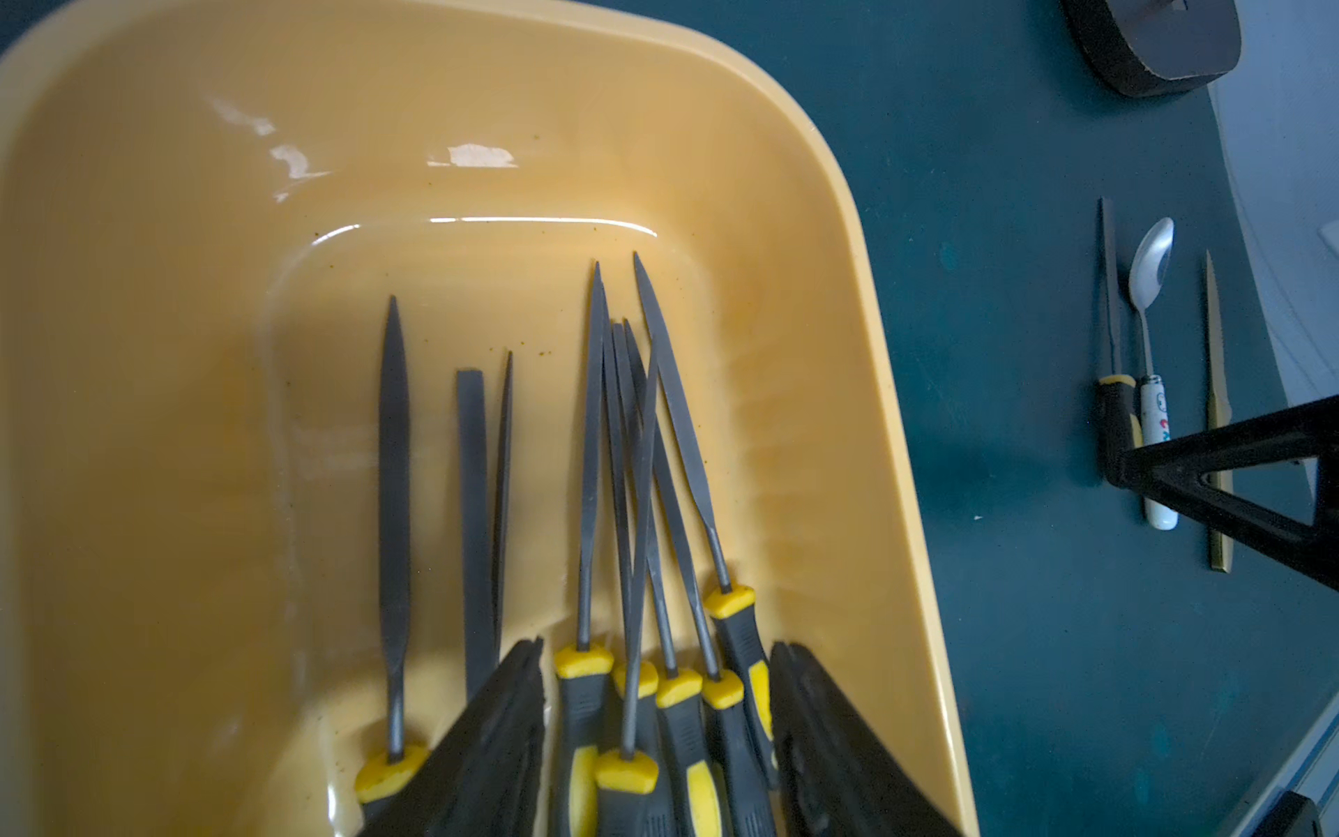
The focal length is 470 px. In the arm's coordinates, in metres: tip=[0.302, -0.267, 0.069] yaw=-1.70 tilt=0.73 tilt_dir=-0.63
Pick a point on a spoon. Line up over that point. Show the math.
Spoon: pixel (1155, 248)
Going straight down, the gripper lands at: (597, 609)
Error right in the picture ≈ 0.344 m
Error up in the picture ≈ 0.167 m
Picture right, in the arm's axes = (cos(yaw), sin(yaw)) = (cos(-1.70), sin(-1.70)) = (-0.129, -0.992)
Picture up, in the arm's axes = (-sin(yaw), cos(yaw)) = (0.992, -0.129)
Move = error right × picture right + error up × picture up = 0.344 × (-0.129, -0.992) + 0.167 × (0.992, -0.129) = (0.121, -0.363) m
Goal = tip + move = (0.302, -0.267) + (0.121, -0.363) = (0.423, -0.630) m
Length of the move = √(0.121² + (-0.363)²) = 0.383 m
Already lined up (within 0.02 m)? 0.383 ≥ 0.02, so no
